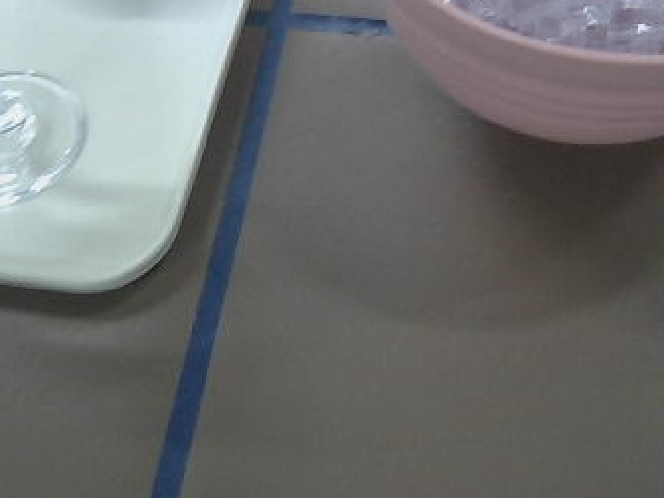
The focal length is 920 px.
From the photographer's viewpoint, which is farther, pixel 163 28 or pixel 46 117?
pixel 163 28

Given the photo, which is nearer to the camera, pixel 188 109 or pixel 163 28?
pixel 188 109

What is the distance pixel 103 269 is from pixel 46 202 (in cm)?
4.6

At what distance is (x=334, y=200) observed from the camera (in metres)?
0.38

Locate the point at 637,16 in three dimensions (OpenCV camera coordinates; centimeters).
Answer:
(11.8, -9.0, 35.4)

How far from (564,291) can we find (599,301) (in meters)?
0.01

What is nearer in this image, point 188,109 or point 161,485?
point 161,485

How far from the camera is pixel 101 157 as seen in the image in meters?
0.40

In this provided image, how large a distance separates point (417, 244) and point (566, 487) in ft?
0.36

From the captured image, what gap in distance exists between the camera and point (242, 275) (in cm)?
36.4

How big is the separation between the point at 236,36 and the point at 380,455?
0.664ft

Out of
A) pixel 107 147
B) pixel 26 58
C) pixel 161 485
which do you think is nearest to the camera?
pixel 161 485

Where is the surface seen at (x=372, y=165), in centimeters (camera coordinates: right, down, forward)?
(1.7, -3.6, 39.0)

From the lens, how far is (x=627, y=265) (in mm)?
359

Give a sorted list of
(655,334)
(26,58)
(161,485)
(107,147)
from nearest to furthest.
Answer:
1. (161,485)
2. (655,334)
3. (107,147)
4. (26,58)

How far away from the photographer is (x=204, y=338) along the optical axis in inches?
13.76

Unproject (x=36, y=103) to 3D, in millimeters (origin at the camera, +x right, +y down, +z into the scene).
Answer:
(-130, -64, 410)

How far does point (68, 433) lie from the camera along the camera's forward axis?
0.33m

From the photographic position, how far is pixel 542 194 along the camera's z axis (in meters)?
0.38

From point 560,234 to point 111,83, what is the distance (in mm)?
209

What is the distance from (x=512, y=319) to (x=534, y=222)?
4.6cm

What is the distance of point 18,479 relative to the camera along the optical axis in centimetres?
32.3

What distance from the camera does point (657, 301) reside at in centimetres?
35.0
